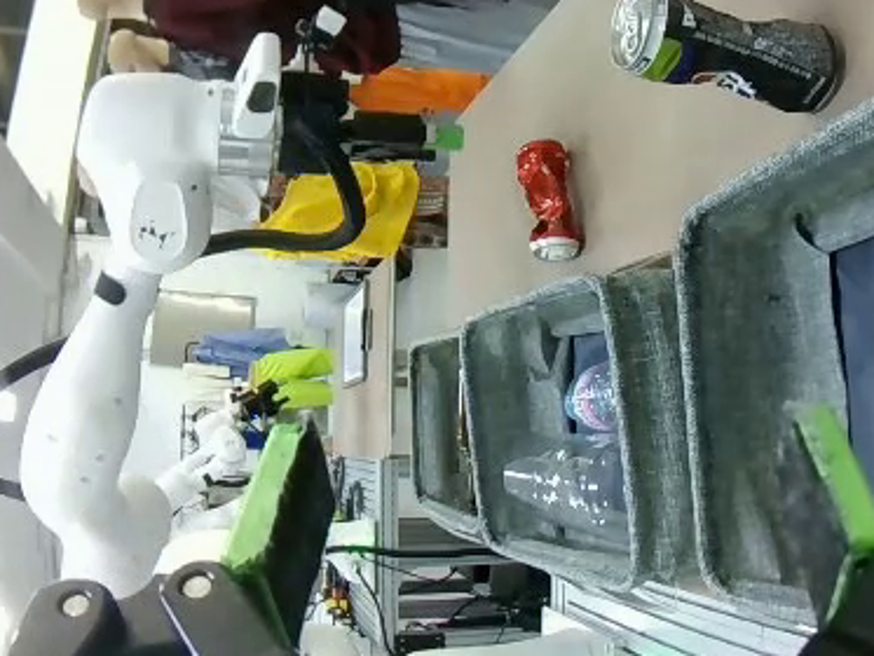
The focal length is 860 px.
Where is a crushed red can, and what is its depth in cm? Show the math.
Position in the image: (542, 165)
Edge pixels: (538, 142), (559, 257)
Span in pixels = √((559 - 538)² + (257 - 142)²) = 117 px
Physical span ≈ 12.1 cm
Depth = focal length × physical span / span in pixels = 860 × 12.1 / 117 = 88.9 cm
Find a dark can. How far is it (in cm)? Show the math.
Position in the image: (781, 64)
Edge pixels: (612, 19), (841, 81)
Span in pixels = √((841 - 612)² + (81 - 19)²) = 237 px
Physical span ≈ 14.1 cm
Depth = focal length × physical span / span in pixels = 860 × 14.1 / 237 = 51.2 cm
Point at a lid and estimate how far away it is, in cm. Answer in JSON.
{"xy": [640, 8], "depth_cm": 46.3}
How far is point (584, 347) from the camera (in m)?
0.777
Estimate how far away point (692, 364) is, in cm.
46.0
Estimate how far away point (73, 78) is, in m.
5.070
